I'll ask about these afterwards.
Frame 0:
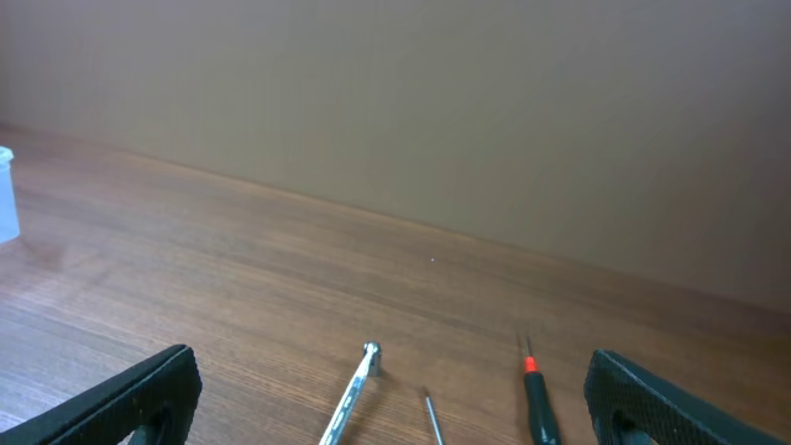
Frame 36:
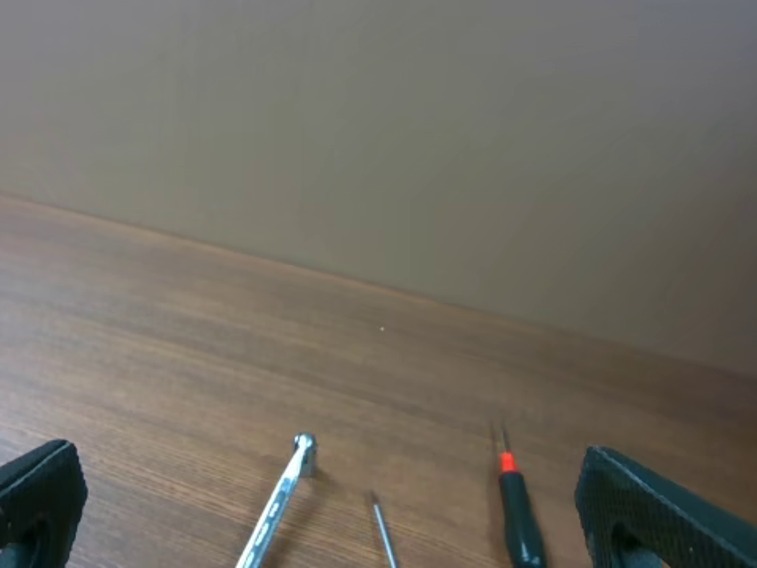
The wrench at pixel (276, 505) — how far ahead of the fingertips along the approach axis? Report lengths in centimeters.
Roughly 14.5 cm.
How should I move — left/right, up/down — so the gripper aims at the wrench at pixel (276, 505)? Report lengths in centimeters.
3.2 cm to the left and 17.1 cm down to line up with the wrench at pixel (276, 505).
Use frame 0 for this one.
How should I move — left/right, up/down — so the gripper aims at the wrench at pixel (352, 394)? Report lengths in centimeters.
The offset is 3.0 cm to the left and 17.3 cm down.
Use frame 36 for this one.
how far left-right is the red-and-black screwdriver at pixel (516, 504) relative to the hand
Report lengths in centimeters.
12.1 cm to the right, approximately.
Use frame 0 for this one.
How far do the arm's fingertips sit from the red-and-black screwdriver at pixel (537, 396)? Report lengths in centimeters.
The fingertips are 29.1 cm from the red-and-black screwdriver at pixel (537, 396).
